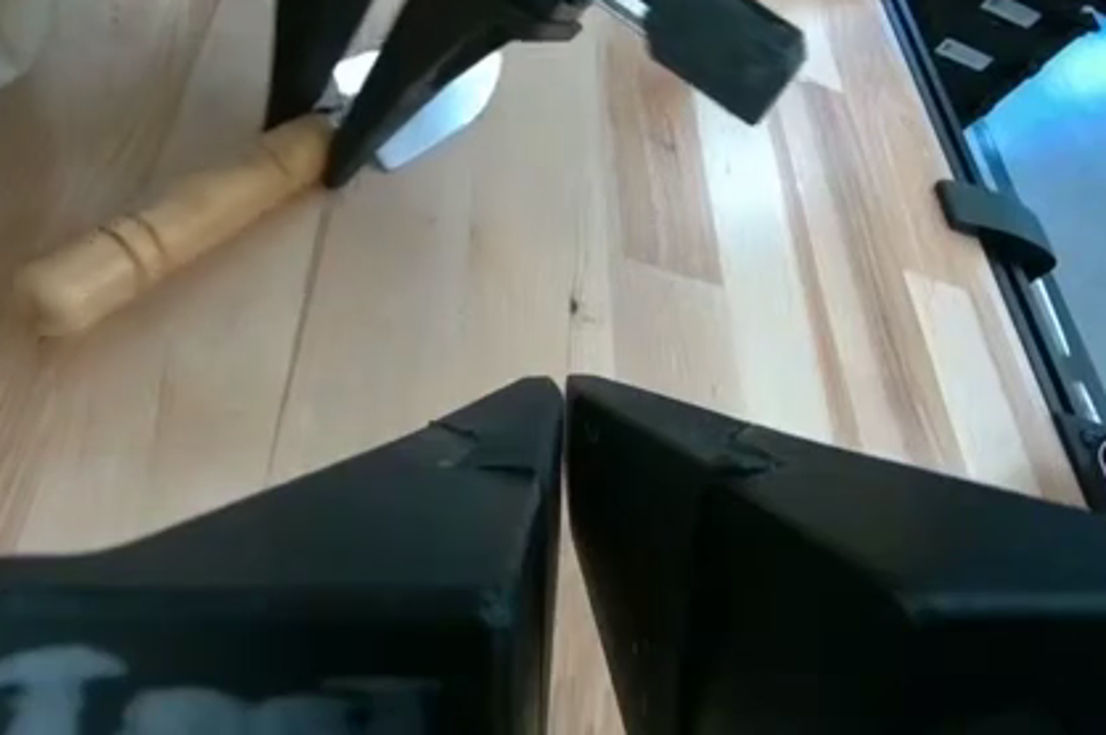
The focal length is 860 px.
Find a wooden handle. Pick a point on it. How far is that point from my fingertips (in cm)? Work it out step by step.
Where the fingertips would meet: at (564, 420), depth ≈ 11.0 cm
Wooden handle: at (83, 284), depth ≈ 18.4 cm
Forward = object depth − fingertip depth = 18.4 − 11.0 = 7.4 cm
Right of the fingertips ≈ -9.7 cm
Down from the fingertips ≈ -1.6 cm
Straight-line distance = √(forward² + right² + down²) = √(7.4² + (-9.7)² + (-1.6)²) = 12.3 cm
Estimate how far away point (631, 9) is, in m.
0.186
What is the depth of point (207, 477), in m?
0.182
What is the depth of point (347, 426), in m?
0.202
